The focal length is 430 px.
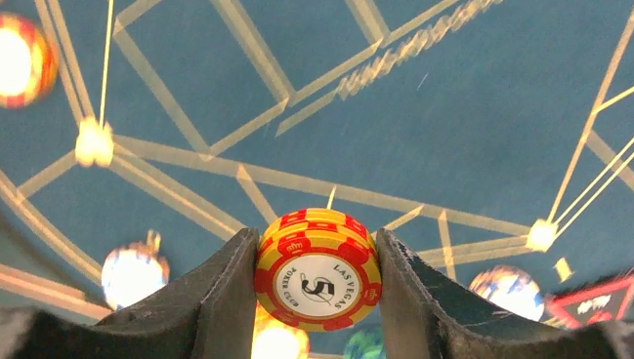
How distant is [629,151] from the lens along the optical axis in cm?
26.3

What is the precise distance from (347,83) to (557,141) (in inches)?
5.37

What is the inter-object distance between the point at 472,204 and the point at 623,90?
0.112 meters

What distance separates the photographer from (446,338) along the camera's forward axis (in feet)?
0.228

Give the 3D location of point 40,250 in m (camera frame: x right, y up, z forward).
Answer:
(-0.184, -0.047, 0.281)

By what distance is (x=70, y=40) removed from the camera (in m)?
0.242

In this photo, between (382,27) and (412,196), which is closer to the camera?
(382,27)

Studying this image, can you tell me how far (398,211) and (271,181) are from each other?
84mm

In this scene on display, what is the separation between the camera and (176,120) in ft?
0.840

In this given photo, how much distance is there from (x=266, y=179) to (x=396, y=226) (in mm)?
90

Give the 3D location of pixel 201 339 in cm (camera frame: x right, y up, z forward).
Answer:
(-2.0, -2.8, 7.4)

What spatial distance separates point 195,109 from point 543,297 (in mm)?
265

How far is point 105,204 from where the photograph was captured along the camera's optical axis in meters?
0.271

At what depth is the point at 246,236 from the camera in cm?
13.4

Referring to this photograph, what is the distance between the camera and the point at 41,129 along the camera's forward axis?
10.12 inches

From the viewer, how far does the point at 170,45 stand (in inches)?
9.58

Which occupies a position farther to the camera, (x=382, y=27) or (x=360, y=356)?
(x=360, y=356)

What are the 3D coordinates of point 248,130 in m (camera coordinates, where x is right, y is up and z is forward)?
(-0.041, 0.030, 0.258)

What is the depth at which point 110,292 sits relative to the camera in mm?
270

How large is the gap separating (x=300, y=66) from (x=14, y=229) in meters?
0.215
